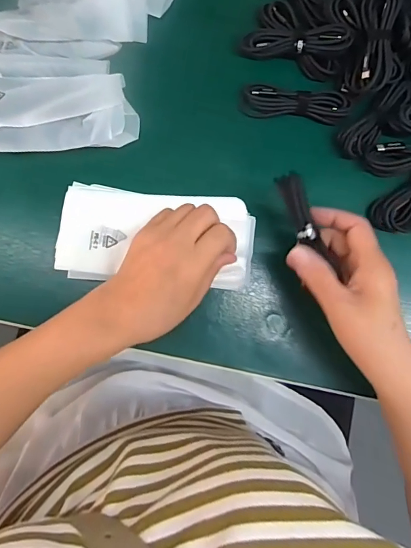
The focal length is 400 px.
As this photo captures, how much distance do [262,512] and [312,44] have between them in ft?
1.297

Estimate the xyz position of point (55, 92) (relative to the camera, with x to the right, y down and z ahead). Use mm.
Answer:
(-156, -191, 367)

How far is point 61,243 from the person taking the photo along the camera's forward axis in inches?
14.49

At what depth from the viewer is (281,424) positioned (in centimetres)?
48.3

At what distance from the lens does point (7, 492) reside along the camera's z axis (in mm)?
408

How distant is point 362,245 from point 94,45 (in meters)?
0.331

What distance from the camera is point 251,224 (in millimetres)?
380

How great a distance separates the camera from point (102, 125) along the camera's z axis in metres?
0.375

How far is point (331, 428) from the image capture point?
0.492m

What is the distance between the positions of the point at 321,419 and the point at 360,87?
0.354 metres

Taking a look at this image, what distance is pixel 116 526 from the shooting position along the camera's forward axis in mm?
279

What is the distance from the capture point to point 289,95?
0.388m

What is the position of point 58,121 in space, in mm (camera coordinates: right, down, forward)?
(-153, -162, 377)

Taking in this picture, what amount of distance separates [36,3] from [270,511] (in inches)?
19.22

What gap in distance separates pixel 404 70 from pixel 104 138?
32.7 centimetres

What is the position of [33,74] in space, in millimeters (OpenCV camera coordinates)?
(-183, -215, 372)

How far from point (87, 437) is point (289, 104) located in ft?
1.237

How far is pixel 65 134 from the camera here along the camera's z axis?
0.373m
